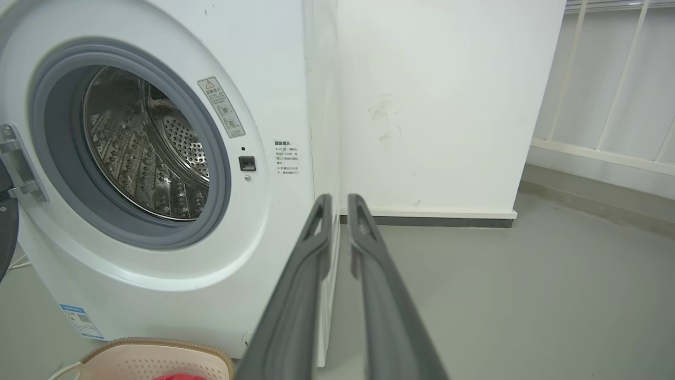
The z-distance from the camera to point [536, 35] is 78 cm.
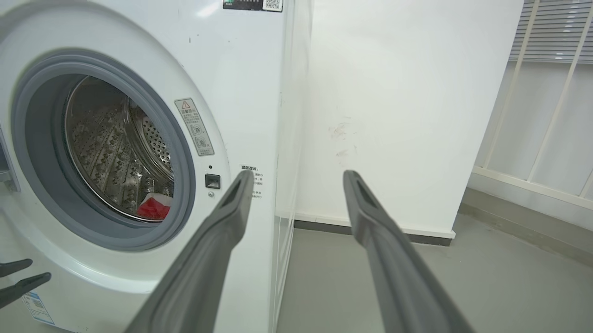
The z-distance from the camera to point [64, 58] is 30 cm.
